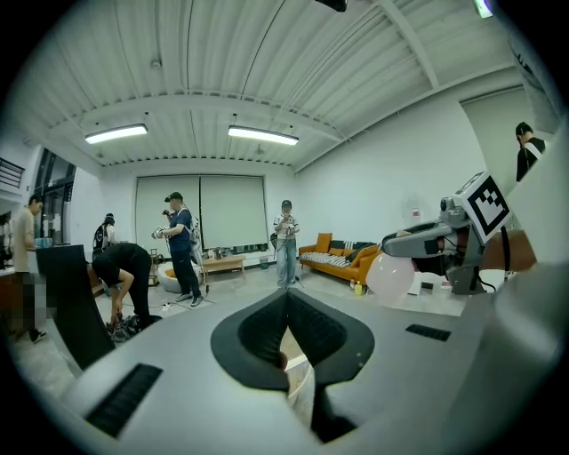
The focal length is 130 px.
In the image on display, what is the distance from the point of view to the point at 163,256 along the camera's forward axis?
8.725ft

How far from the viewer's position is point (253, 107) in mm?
1597

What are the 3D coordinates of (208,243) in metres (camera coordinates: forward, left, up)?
(3.260, 2.041, -0.530)

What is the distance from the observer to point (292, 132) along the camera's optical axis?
8.226 feet

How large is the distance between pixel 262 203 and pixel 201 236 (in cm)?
197.2

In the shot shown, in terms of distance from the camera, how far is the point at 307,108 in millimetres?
1826

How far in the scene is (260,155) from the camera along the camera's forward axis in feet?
11.084

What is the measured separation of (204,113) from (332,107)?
2114 millimetres

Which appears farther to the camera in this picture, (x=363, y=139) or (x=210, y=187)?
(x=210, y=187)

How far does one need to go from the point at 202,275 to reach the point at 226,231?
1302 millimetres

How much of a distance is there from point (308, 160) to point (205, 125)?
261.6cm

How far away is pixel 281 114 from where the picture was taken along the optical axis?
1.787 meters

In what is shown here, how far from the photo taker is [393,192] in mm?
1855

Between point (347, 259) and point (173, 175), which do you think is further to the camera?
point (173, 175)

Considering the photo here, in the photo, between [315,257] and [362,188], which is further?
[315,257]

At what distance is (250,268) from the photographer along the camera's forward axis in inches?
135.35

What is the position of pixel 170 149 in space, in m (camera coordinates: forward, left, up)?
(2.257, 2.626, 1.690)

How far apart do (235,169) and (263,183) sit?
3.075 ft

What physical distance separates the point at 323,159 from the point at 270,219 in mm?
2210

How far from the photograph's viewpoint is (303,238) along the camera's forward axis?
4185mm

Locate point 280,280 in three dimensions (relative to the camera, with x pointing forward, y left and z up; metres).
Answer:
(2.325, 0.081, -1.048)
